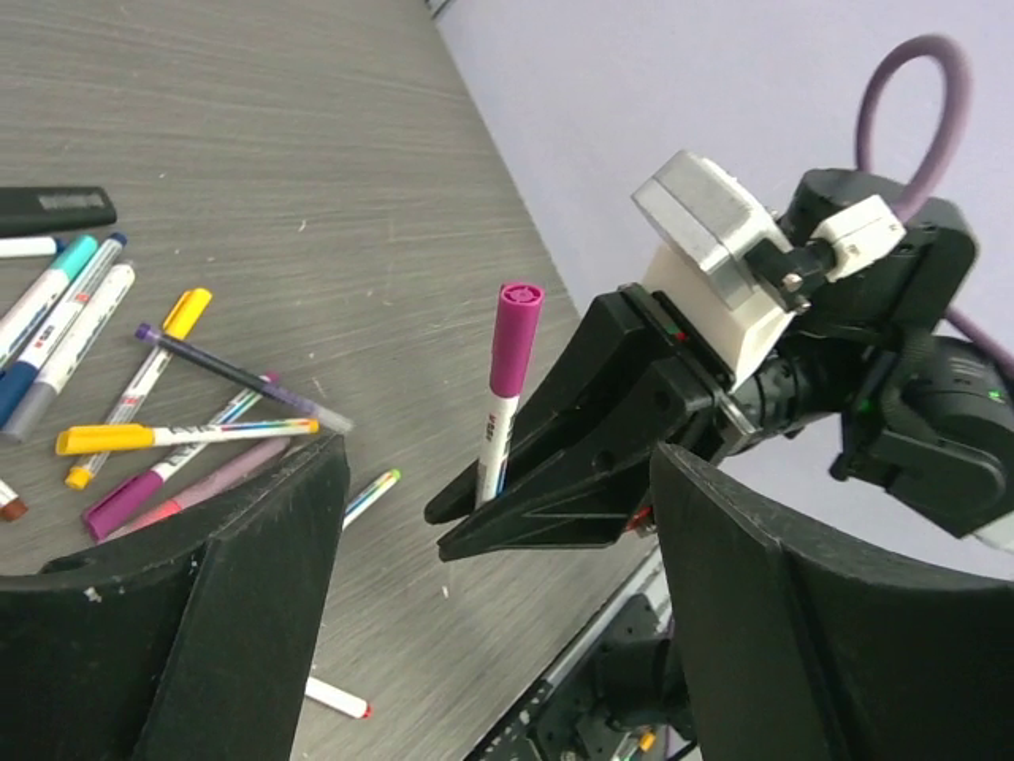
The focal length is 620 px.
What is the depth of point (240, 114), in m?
0.478
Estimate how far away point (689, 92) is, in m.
0.660
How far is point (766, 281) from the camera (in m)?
0.187
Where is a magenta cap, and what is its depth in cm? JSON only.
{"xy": [518, 308], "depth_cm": 16.9}
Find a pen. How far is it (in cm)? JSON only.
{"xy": [149, 333], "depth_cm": 34.6}
